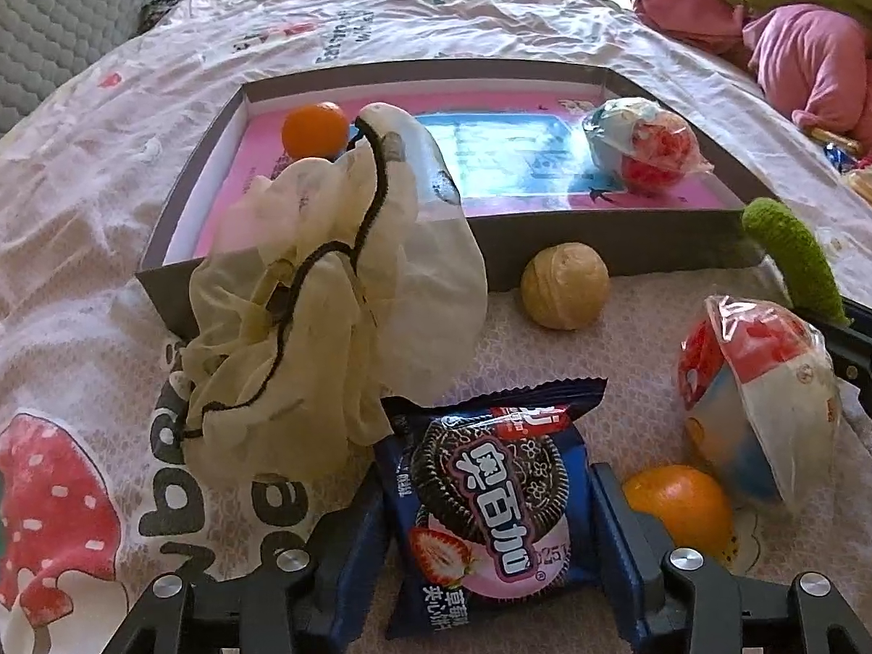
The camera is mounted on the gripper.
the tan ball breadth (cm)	3
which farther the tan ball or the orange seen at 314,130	orange
